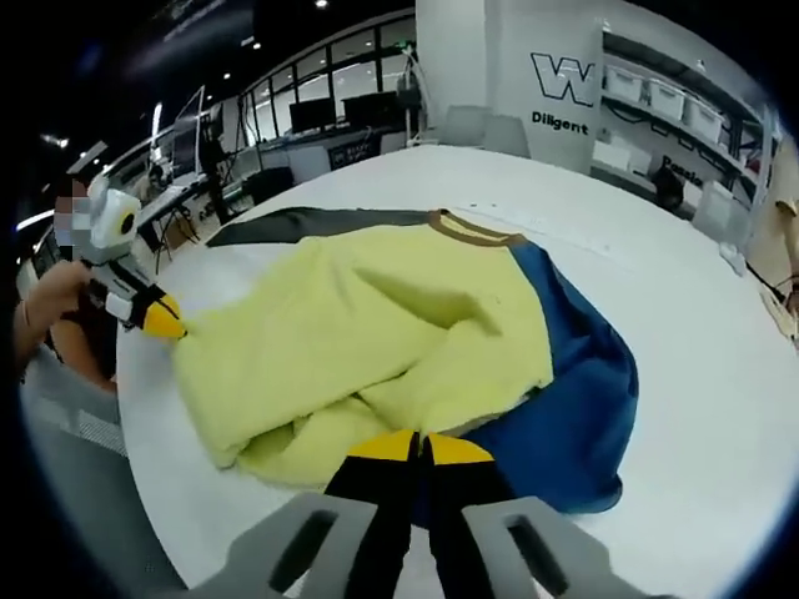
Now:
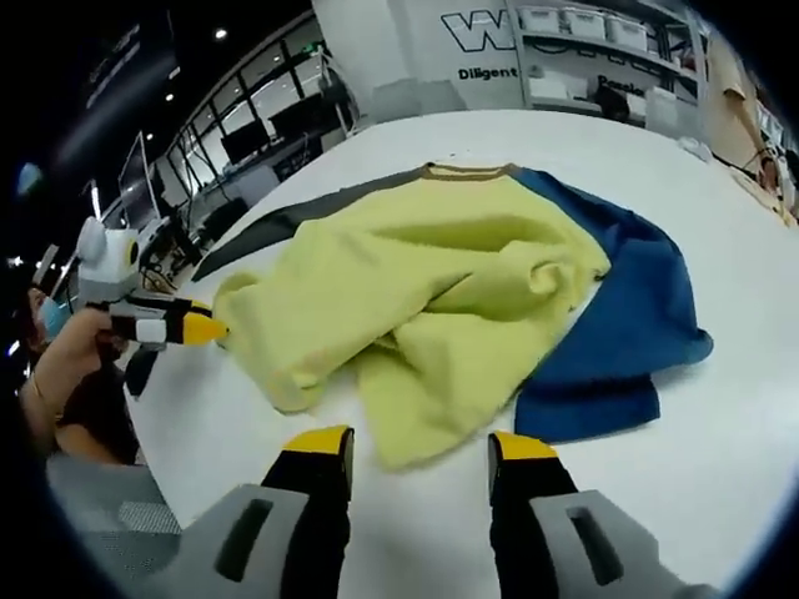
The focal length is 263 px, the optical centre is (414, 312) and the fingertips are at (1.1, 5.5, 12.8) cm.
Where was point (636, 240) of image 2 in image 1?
[599, 361]
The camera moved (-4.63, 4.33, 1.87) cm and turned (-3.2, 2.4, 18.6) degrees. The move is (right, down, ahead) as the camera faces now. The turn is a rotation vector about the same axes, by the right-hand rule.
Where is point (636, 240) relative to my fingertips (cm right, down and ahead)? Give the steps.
Match in image 1: (599, 361)
Lens distortion: too large to triangulate
Depth ≈ 15.7 cm
Right of the camera ≈ 18.7 cm
Down from the camera ≈ -6.1 cm
From the fingertips = (right, down, depth) - fingertips = (18.7, -6.1, 15.7) - (1.1, 5.5, 12.8) = (17.6, -11.6, 2.9) cm
Would the fingertips close on that exact spot? no
